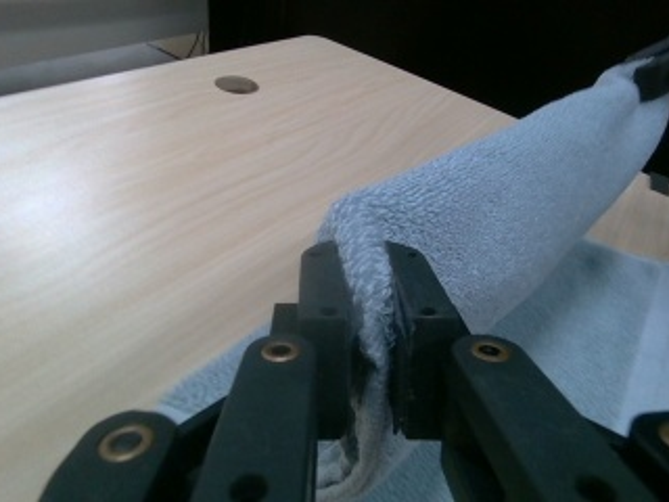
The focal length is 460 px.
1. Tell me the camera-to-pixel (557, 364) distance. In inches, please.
11.4 inches
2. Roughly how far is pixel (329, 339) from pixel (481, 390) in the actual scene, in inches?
1.1 inches
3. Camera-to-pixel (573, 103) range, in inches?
9.7 inches
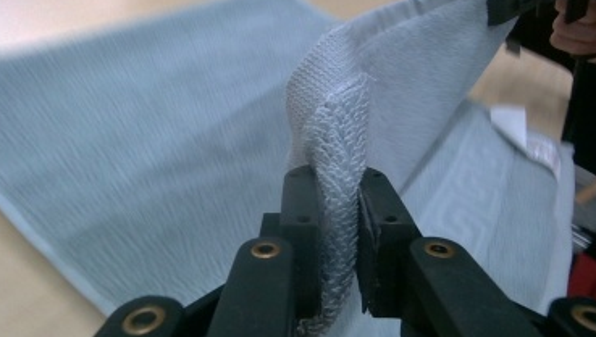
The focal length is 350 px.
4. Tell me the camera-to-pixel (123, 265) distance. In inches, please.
6.9 inches
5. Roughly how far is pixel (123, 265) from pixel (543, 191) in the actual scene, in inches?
12.6 inches
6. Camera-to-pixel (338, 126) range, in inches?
4.0 inches
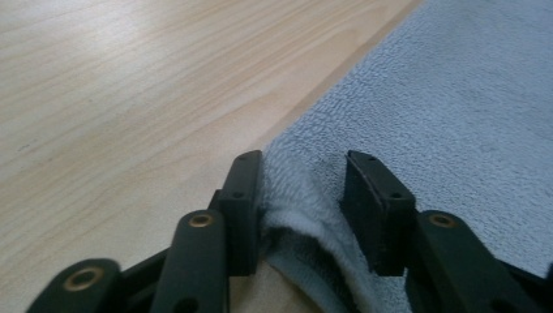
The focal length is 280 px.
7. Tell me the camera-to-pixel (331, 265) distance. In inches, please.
3.4 inches
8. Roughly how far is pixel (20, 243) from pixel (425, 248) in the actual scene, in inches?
4.9 inches
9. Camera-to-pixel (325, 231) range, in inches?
3.5 inches
